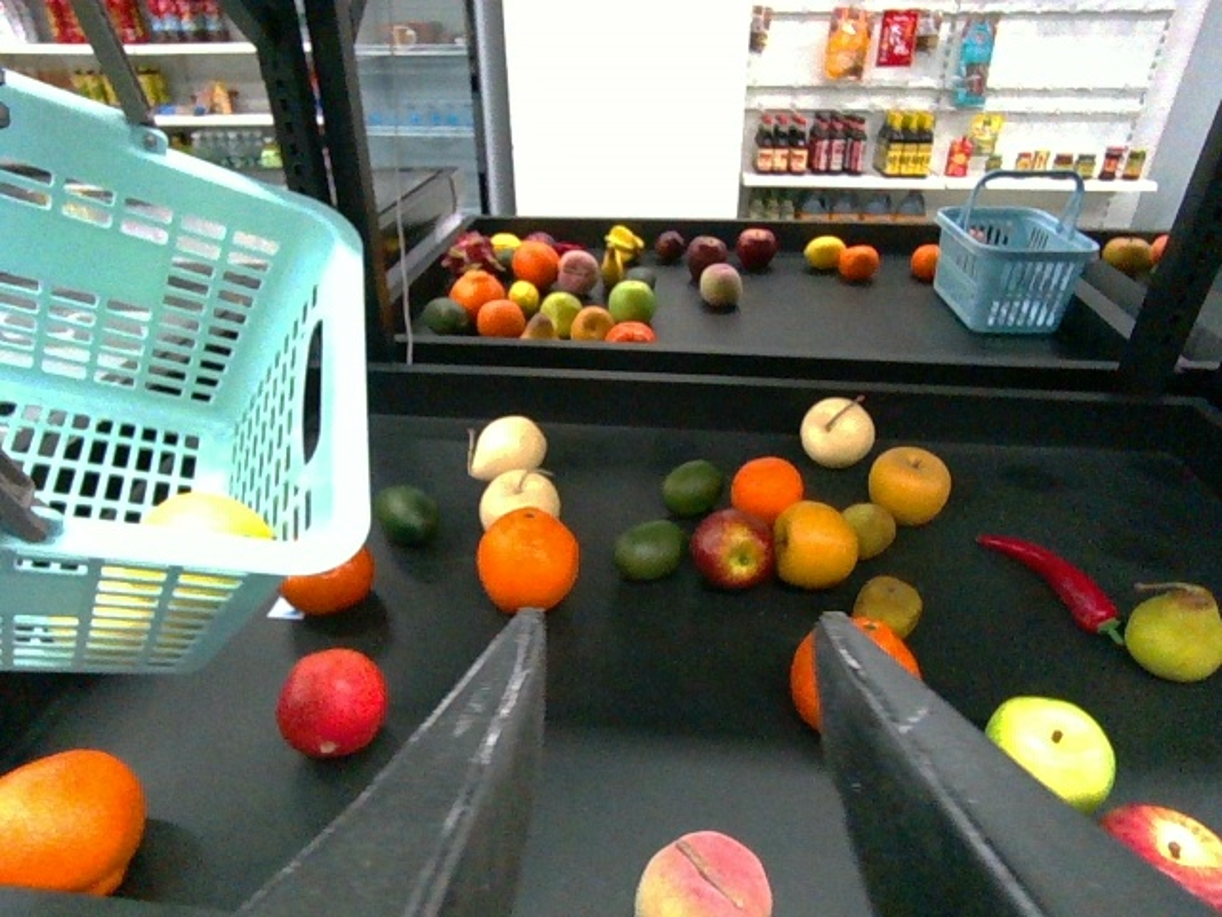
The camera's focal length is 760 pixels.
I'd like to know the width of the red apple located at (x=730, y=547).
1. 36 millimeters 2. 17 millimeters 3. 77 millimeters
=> 3
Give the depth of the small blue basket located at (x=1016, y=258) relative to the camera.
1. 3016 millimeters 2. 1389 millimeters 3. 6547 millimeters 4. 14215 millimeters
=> 2
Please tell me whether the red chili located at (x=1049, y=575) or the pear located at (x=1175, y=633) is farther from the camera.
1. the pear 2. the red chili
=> 2
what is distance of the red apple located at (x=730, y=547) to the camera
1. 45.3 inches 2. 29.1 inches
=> 2
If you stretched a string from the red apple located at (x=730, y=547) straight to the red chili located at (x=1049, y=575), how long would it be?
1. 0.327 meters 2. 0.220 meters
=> 1
